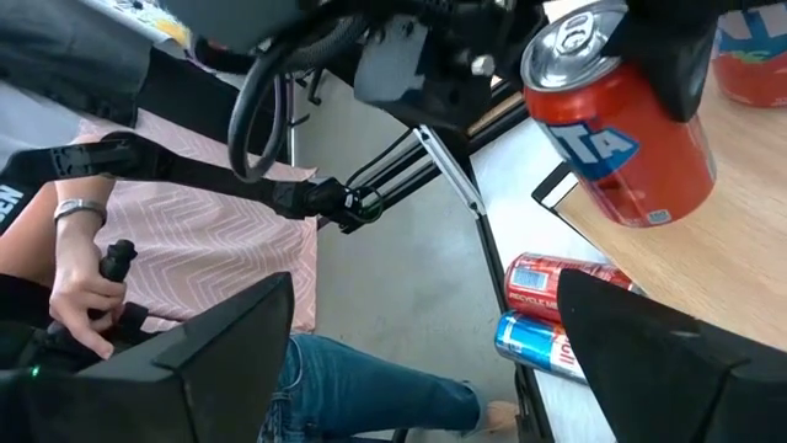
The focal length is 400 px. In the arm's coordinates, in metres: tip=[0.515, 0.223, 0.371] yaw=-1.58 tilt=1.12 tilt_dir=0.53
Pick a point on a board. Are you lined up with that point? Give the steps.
Board: at (689, 271)
Going straight down, the gripper lands at: (670, 375)
Offset right in the picture ≈ 0.028 m
Offset up in the picture ≈ 0.057 m
Picture right, in the arm's axes = (cos(yaw), sin(yaw)) = (cos(-1.58), sin(-1.58)) = (-0.009, -1.000)
Picture up, in the arm's axes = (-sin(yaw), cos(yaw)) = (1.000, -0.009)
Move = offset right × picture right + offset up × picture up = 0.028 × (-0.009, -1.000) + 0.057 × (1.000, -0.009) = (0.057, -0.029) m
Goal = tip + move = (0.515, 0.223) + (0.057, -0.029) = (0.572, 0.194) m
Distance to move = √(0.057² + (-0.029)²) = 0.064 m
Lined up (within 0.02 m)? 0.064 ≥ 0.02, so no
